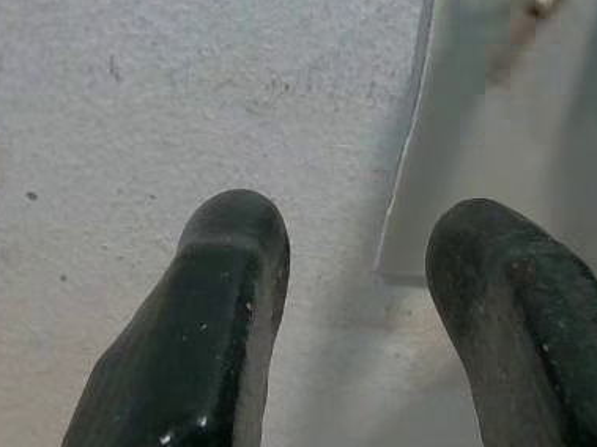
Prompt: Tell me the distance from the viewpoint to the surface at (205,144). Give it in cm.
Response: 20.5

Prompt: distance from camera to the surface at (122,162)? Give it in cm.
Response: 20.7

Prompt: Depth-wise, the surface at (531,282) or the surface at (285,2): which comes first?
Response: surface at (531,282)

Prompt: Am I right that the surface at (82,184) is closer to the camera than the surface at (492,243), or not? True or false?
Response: False

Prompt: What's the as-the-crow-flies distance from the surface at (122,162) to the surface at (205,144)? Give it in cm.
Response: 2.8

